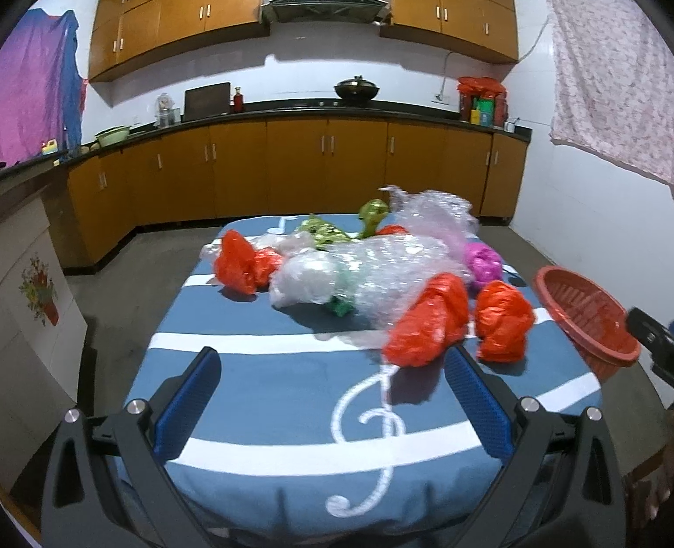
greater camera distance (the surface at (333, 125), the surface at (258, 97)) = surface at (258, 97)
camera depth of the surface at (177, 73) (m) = 1.51
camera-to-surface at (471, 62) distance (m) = 1.60
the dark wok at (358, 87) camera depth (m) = 1.45
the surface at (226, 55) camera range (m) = 1.50
